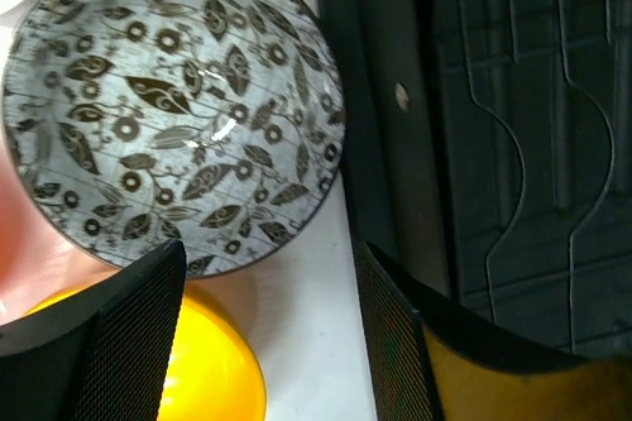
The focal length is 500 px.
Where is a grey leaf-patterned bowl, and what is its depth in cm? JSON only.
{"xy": [173, 100], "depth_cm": 21.4}
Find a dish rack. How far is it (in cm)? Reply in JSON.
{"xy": [508, 23], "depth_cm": 20.1}
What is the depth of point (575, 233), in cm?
23.4
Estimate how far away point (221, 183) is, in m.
0.218
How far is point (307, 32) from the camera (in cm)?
17.0
